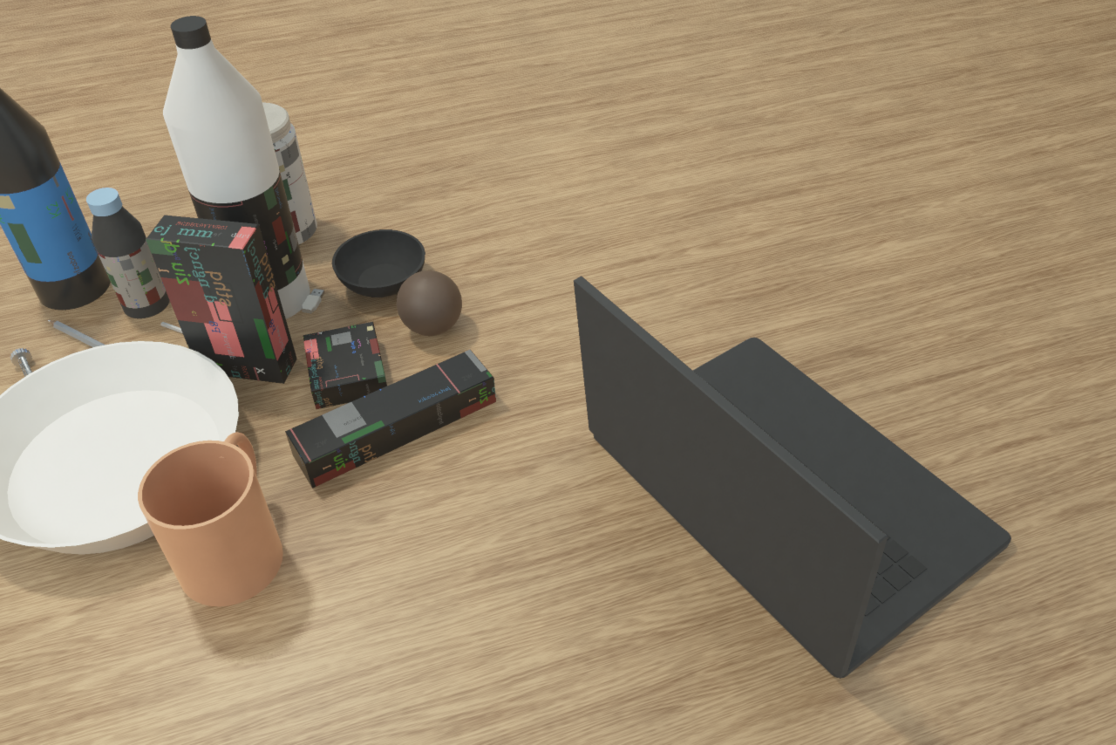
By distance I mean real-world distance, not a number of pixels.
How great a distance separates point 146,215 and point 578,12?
2.416 feet

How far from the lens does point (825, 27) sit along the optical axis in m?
1.489

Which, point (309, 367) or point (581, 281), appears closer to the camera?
point (581, 281)

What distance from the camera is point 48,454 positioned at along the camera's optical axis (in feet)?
2.994

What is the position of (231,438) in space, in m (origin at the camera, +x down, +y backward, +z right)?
(0.054, -0.806, -0.267)

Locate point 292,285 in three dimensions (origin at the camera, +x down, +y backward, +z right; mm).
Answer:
(-91, -1029, -277)

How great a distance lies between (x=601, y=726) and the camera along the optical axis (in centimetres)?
72.5

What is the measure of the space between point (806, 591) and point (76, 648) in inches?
22.26

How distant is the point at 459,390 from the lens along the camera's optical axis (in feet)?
3.013

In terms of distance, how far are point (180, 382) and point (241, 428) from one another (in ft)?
0.272

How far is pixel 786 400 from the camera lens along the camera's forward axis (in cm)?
93.5

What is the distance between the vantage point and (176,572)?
78.2 cm

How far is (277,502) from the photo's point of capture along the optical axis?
2.871 ft

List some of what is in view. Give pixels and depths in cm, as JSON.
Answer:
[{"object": "laptop", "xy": [774, 494], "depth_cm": 67.7}, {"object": "bottle", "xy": [125, 256], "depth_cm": 99.3}]

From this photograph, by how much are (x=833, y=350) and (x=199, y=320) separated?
623 millimetres

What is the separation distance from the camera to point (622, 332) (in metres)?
0.749

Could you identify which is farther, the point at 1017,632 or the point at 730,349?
the point at 730,349

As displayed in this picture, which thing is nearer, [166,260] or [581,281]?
[581,281]
